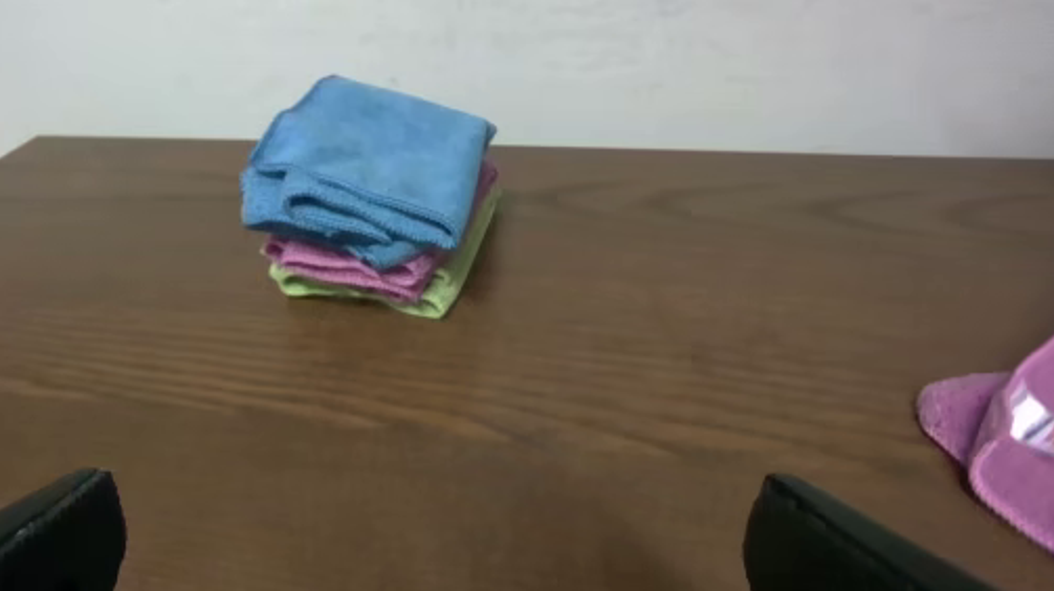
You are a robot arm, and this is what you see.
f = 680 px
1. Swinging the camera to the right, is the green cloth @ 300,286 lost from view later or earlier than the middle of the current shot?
Earlier
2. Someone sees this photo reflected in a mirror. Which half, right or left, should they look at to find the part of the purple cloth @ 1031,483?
Left
